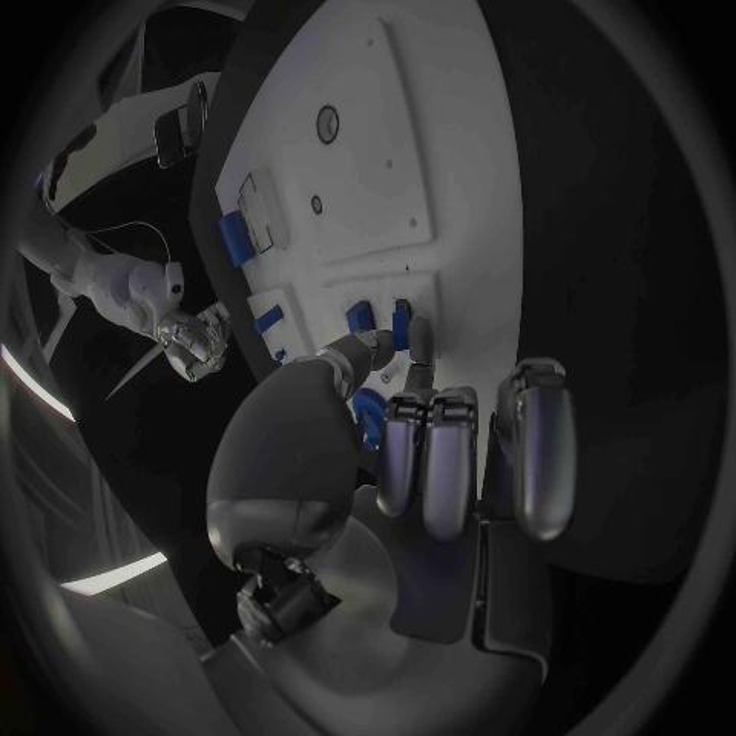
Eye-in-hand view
Which one is deeper in the image, point (450, 322) or the board at (376, 184)?
Answer: point (450, 322)
Is point (552, 316) nearer the camera than point (342, 330), or is it the reverse?
Answer: point (552, 316)
What's the distance from my viewpoint to point (430, 284) in centimetres? Roughly is fine.
Answer: 12
what is distance of point (520, 293) to the camera
I need it in centimetres. Roughly is fine.
Answer: 10
